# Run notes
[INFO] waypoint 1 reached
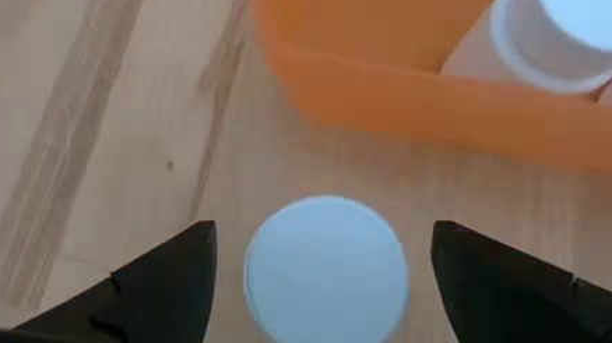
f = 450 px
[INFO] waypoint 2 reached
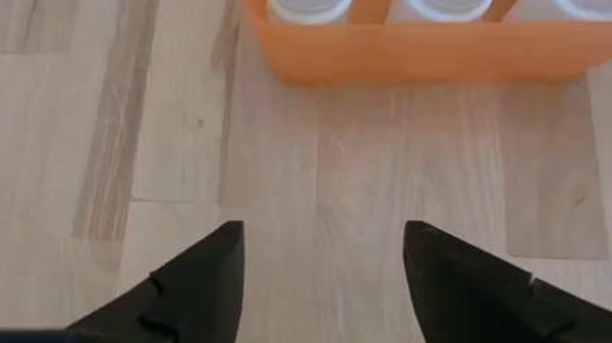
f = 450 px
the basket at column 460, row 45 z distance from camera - 19.8 cm
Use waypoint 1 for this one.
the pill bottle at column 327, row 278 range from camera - 10.3 cm
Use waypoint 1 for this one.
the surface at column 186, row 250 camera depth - 8.5 cm
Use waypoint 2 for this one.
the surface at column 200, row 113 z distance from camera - 23.8 cm
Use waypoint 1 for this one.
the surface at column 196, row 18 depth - 18.9 cm
